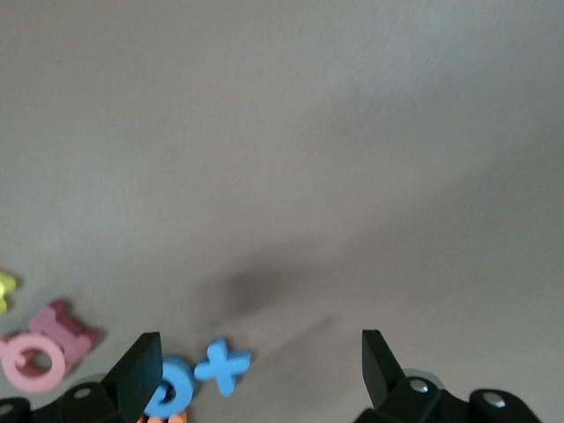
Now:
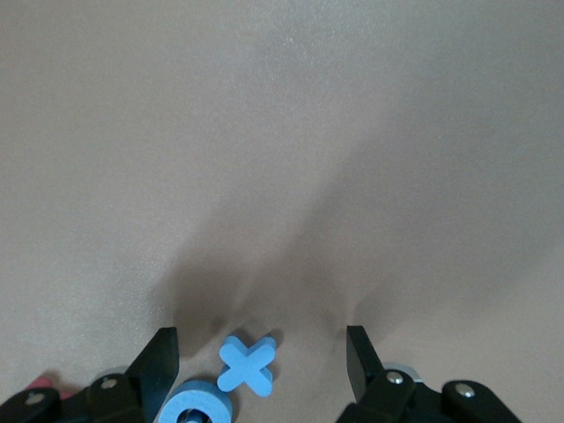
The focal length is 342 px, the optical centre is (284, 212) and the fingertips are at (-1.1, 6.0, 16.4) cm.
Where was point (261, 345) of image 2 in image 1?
[240, 355]
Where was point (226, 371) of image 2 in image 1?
[205, 364]
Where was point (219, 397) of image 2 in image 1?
[190, 379]
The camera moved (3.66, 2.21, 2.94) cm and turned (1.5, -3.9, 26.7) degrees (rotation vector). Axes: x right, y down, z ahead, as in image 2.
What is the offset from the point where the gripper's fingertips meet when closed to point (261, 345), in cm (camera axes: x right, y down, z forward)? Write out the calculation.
In image 1: (240, 355)
Lens distortion: small
With the camera's turn undone = (240, 355) rotated by (-1.5, 3.9, -26.7) degrees = (334, 365)
Shift in x = 334 − 261 = 73 px
Pixels from centre = 334 − 284 = 50 px
Depth = (focal length × move right − pixels from centre × move ahead) / shift = (342 × 3.66 − 50 × 2.94) / 73 = (1251.72 − 147) / 73 = 1104.72 / 73 = 15.1 cm
Right of the camera = (x − centre x) × depth / focal length = (261 − 284) × 15.1 / 342 = -1.0 cm
Down from the camera = (y − centre y) × depth / focal length = (345 − 212) × 15.1 / 342 = 5.9 cm
From the fingertips = (right, down, depth) − fingertips = (-1.0, 5.9, 15.1) − (-1.1, 6.0, 16.4) = (0.1, -0.1, -1.3) cm
If I closed now, would that point be between the fingertips? yes
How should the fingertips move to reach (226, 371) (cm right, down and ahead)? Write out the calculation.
In image 1: (205, 364)
Lens distortion: small
With the camera's turn undone = (205, 364) rotated by (-1.5, 3.9, -26.7) degrees = (306, 388)
Shift in x = 306 − 226 = 80 px
Pixels from centre = 306 − 284 = 22 px
Depth = (focal length × move right − pixels from centre × move ahead) / shift = (342 × 3.66 − 22 × 2.94) / 80 = (1251.72 − 64.68) / 80 = 1187.04 / 80 = 14.8 cm
Right of the camera = (x − centre x) × depth / focal length = (226 − 284) × 14.8 / 342 = -2.5 cm
Down from the camera = (y − centre y) × depth / focal length = (371 − 212) × 14.8 / 342 = 6.9 cm
From the fingertips = (right, down, depth) − fingertips = (-2.5, 6.9, 14.8) − (-1.1, 6.0, 16.4) = (-1.4, 0.9, -1.6) cm
If I closed now, would that point be between the fingertips? yes
